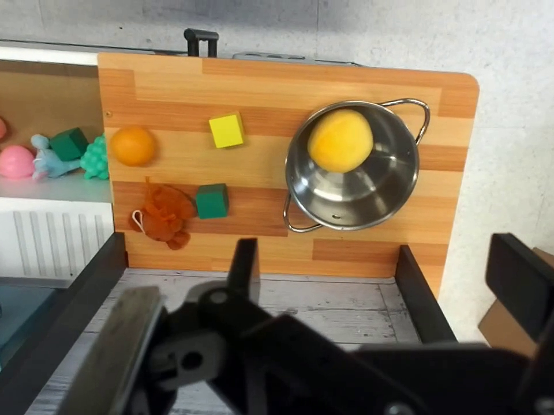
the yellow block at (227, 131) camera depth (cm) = 42.8
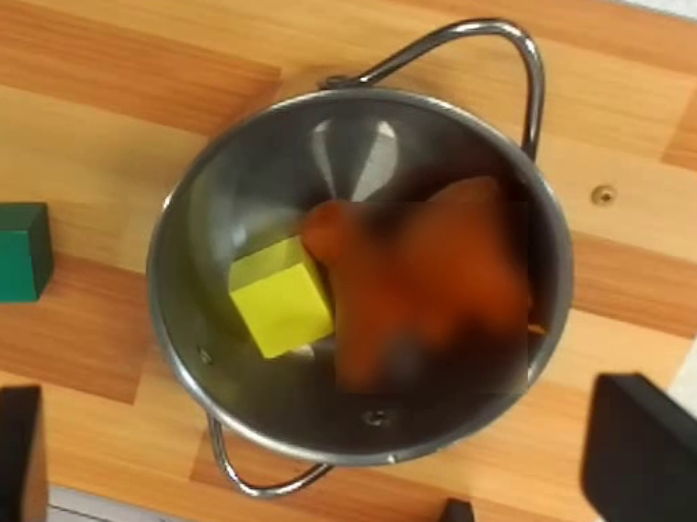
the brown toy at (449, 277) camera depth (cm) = 33.5
